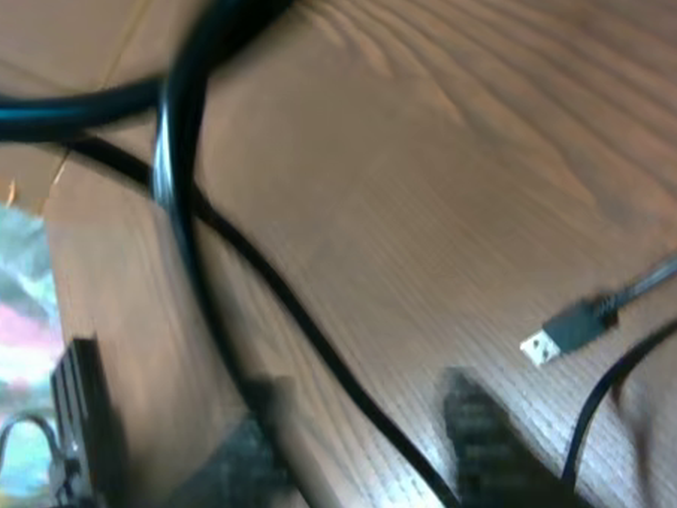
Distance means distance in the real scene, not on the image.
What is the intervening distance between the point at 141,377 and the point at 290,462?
208 mm

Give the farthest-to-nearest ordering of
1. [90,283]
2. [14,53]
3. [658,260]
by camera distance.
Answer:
1. [14,53]
2. [90,283]
3. [658,260]

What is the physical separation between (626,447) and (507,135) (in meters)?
0.15

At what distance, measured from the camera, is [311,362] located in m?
0.30

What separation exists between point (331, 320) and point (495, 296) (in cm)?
10.6

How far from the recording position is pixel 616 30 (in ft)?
0.71

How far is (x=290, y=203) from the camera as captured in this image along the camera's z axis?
349mm

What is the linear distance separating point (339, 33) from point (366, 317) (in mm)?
217

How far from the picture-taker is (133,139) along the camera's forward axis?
1.903 ft

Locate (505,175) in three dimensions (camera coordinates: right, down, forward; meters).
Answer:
(0.083, -0.039, 0.238)

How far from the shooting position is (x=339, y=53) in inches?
13.90

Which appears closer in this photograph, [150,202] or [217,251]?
[217,251]

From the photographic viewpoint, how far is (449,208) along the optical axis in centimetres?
25.7

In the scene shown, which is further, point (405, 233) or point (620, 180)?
point (405, 233)

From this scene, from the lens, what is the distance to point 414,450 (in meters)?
0.24

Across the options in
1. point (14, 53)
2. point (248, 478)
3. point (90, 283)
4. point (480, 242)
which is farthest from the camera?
point (14, 53)

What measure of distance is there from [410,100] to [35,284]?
808mm

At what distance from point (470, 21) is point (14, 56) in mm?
638

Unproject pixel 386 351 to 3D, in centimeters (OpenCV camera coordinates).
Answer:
(2.6, 5.3, 26.2)

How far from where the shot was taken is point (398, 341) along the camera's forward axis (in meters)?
0.26

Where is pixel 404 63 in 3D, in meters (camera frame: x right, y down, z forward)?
(0.042, -0.121, 0.305)

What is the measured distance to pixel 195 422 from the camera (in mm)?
365

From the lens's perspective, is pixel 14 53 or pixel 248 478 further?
pixel 14 53
